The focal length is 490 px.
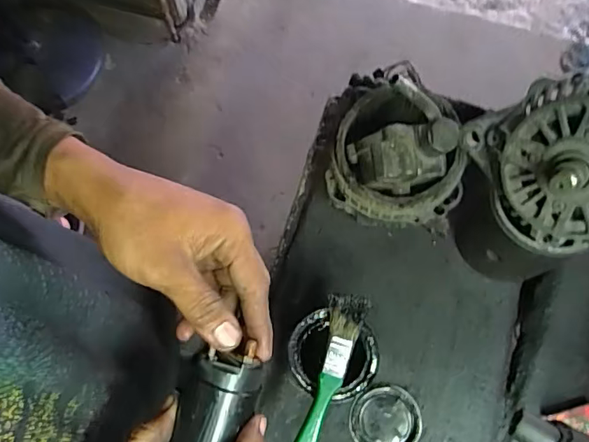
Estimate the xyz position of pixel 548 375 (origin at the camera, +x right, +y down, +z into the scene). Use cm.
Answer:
(27.8, 17.0, 53.7)

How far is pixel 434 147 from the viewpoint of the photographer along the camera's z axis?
0.427m

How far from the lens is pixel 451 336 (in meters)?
0.555

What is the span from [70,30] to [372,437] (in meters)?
1.662

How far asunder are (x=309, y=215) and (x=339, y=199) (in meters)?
0.081

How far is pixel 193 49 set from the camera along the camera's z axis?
1.681m

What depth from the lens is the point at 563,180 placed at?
37.0 cm

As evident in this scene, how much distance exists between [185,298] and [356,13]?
1.672 meters

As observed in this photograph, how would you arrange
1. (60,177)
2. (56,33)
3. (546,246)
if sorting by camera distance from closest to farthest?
(60,177)
(546,246)
(56,33)

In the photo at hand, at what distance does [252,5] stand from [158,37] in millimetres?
342

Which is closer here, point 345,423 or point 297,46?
point 345,423

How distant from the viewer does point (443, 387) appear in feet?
1.762

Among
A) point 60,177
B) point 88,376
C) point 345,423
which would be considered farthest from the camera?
point 345,423

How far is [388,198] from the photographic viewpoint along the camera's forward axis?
49.0cm

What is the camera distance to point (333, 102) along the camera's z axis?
67.4 centimetres

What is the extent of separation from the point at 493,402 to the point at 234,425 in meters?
0.351

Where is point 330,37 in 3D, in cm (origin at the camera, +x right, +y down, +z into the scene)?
(11.9, -61.6, 174.6)

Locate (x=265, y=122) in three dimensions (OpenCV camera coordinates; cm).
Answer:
(-10.4, -34.1, 176.8)

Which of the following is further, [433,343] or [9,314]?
[433,343]

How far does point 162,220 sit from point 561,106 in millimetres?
306

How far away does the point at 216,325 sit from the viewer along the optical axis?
29.6cm

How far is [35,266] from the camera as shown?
1.006ft

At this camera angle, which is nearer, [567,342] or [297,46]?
[567,342]
